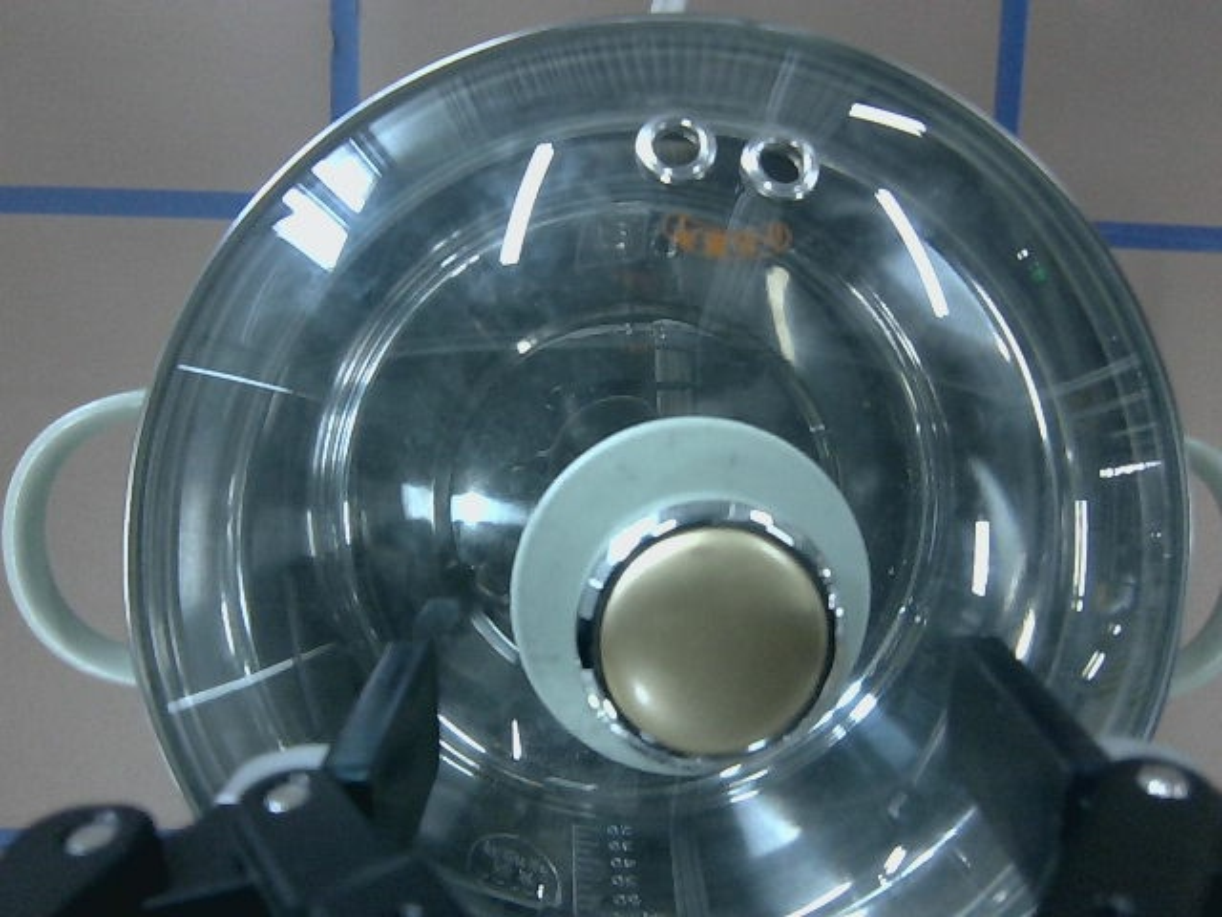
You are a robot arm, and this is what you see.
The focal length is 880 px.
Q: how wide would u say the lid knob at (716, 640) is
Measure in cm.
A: 3.4 cm
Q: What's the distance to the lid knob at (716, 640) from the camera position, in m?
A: 0.125 m
